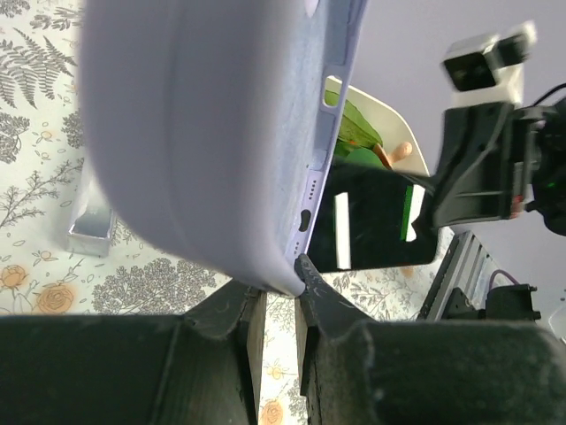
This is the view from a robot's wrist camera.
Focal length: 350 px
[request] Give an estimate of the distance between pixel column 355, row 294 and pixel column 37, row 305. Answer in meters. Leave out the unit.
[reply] 0.390
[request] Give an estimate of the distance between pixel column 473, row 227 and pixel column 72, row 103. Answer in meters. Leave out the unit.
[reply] 0.853
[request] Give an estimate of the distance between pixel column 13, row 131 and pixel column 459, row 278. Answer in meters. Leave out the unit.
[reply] 0.771
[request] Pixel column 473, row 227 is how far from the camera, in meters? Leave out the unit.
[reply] 0.839
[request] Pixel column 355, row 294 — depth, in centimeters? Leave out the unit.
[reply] 51.5
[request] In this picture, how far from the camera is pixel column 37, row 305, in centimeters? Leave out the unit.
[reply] 30.0
